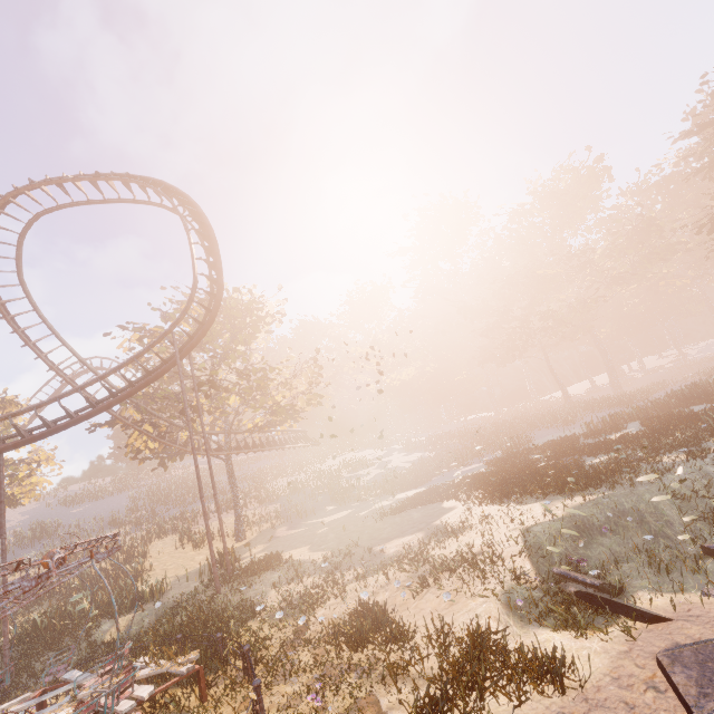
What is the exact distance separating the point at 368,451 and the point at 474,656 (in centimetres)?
4757

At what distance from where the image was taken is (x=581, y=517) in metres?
10.2

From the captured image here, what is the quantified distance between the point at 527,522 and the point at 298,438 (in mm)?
29937

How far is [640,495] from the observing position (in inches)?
390

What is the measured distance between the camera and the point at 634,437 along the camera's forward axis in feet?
55.8

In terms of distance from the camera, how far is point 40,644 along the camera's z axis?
1495 cm

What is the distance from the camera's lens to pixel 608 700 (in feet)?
16.8

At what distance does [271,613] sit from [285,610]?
18.3 inches

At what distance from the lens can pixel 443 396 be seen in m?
62.6

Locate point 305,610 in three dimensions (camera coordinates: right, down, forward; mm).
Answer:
(-1593, 7793, 10961)

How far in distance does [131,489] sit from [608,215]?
8208 cm

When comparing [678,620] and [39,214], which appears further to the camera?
[39,214]

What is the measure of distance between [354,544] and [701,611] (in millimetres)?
12779

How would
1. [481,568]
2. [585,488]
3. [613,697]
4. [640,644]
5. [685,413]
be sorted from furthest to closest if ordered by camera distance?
[685,413] → [585,488] → [481,568] → [640,644] → [613,697]

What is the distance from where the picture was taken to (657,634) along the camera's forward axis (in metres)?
6.07

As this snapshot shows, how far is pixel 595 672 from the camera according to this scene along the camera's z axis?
18.7 feet

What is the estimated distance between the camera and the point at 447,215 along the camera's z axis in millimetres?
62344

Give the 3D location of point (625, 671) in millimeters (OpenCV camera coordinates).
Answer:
(4163, 4873, 5539)

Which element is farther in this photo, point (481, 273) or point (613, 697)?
point (481, 273)

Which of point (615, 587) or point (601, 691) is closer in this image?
point (601, 691)

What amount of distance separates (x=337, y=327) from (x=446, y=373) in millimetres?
20937

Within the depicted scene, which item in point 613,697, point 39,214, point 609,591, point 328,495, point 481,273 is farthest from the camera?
point 481,273

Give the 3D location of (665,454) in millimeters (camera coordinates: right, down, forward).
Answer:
(11172, 3535, 12930)
